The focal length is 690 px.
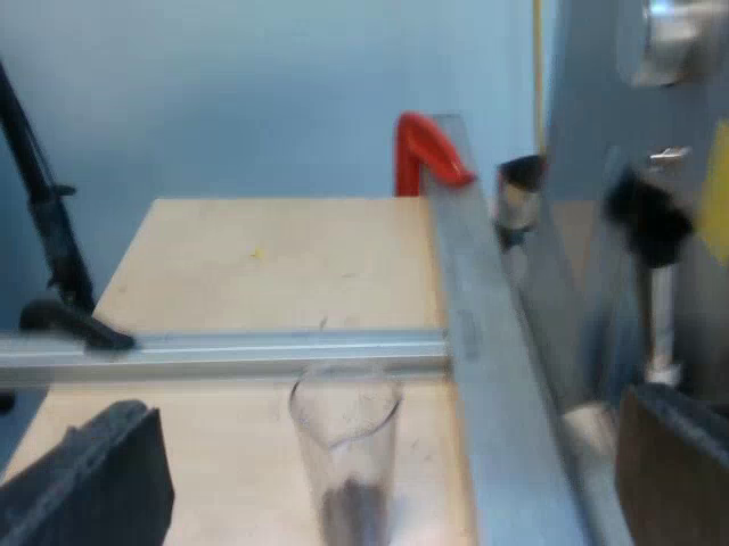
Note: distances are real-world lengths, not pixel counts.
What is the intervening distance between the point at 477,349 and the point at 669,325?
0.118 meters

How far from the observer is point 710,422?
0.324ft

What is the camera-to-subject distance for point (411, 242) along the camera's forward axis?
629 mm

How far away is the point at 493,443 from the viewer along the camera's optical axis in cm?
37.5

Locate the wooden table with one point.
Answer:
(262,262)

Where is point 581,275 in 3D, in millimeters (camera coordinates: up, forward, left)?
(8, 357, -107)

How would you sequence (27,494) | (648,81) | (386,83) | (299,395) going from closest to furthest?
(27,494) < (648,81) < (299,395) < (386,83)

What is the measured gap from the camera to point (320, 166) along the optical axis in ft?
3.840

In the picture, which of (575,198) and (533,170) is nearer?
(575,198)

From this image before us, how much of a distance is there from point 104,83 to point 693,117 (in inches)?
41.18

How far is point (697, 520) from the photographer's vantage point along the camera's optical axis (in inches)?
3.68

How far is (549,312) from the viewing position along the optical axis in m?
0.419

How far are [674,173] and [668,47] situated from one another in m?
0.044

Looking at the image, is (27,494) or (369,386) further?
(369,386)

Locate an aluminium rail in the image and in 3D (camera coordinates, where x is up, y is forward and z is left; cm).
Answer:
(228, 350), at (-4.2, 47.7, 10.0)

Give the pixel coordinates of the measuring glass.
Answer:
(342, 449)

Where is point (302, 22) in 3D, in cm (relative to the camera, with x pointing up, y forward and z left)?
(40.5, 104.7, 10.7)

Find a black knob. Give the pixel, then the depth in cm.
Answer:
(647, 216), 31.2 cm

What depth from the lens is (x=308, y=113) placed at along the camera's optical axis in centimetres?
111.9

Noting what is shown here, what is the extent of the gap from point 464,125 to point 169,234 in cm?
31.3

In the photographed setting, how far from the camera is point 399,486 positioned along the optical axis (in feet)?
1.353
